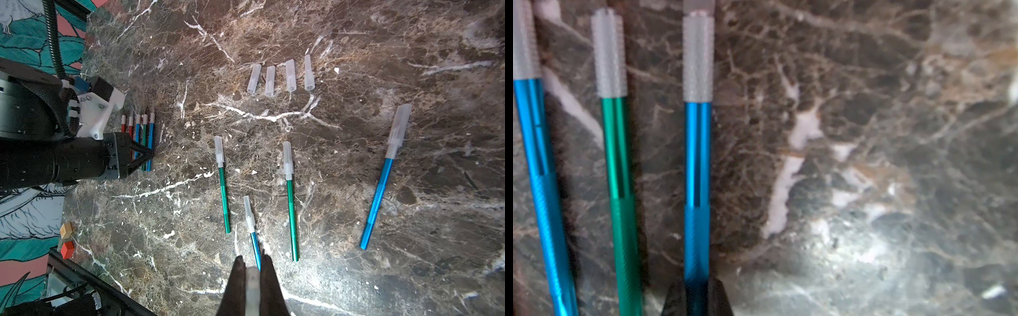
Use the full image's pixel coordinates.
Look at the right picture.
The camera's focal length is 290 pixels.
Pixel (638, 300) appears at a camera distance of four inches.
The camera is separated from pixel (615, 300) by four inches.
The direct distance between pixel (735, 215) and the blue carving knife at (696, 159) works out to one inch.
